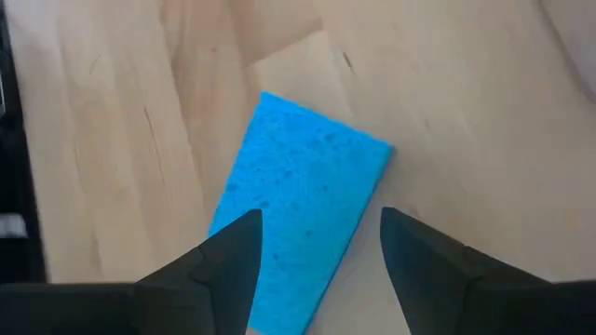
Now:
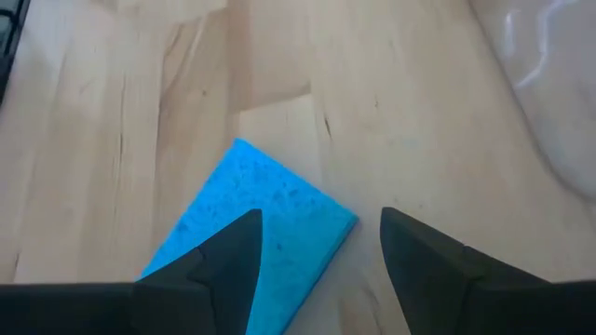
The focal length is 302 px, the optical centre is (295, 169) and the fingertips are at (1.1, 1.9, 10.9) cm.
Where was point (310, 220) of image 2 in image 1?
[349, 159]
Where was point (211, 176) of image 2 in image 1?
[246, 135]
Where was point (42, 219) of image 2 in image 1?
[102, 203]
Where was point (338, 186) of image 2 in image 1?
[370, 118]
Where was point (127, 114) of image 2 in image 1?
[143, 87]
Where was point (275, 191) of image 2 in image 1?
[311, 138]
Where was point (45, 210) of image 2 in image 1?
[101, 194]
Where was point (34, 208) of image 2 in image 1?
[92, 194]
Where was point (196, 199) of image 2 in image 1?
[237, 159]
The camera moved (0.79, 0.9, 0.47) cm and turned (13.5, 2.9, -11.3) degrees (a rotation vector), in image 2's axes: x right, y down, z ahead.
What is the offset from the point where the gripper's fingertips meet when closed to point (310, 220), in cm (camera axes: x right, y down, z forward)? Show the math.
In image 1: (349, 159)
Lens distortion: small
Without the rotation = (349, 159) rotated by (-13.5, -2.9, 11.3) degrees = (328, 240)
Disparity in y = 240 - 220 = 20 px
Pixels from centre = 240 - 169 = 71 px
Depth = (focal length · move down - pixels from centre · move ahead) / disparity = (302 · 0.9 - 71 · 0.47) / 20 = (271.8 - 33.37) / 20 = 238.43 / 20 = 11.9 cm
Right of the camera = (x - centre x) · depth / focal length = (310 - 295) · 11.9 / 302 = 0.6 cm
Down from the camera = (y - centre y) · depth / focal length = (220 - 169) · 11.9 / 302 = 2.0 cm
From the fingertips = (right, down, depth) - fingertips = (0.6, 2.0, 11.9) - (1.1, 1.9, 10.9) = (-0.5, 0.1, 1.0) cm
Is that point where the fingertips would close? maybe
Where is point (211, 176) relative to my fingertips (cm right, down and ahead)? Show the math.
In image 1: (246, 135)
Lens distortion: small
Without the rotation = (246, 135) rotated by (-13.5, -2.9, 11.3) degrees = (231, 195)
Disparity in x = 231 - 211 = 20 px
Pixels from centre = 231 - 295 = -64 px
Depth = (focal length · move right - pixels from centre · move ahead) / disparity = (302 · 0.79 - (-64) · 0.47) / 20 = (238.58 - (-30.08)) / 20 = 268.66 / 20 = 13.4 cm
Right of the camera = (x - centre x) · depth / focal length = (211 - 295) · 13.4 / 302 = -3.7 cm
Down from the camera = (y - centre y) · depth / focal length = (176 - 169) · 13.4 / 302 = 0.3 cm
From the fingertips = (right, down, depth) - fingertips = (-3.7, 0.3, 13.4) - (1.1, 1.9, 10.9) = (-4.8, -1.6, 2.5) cm
Is that point where the fingertips would close? no
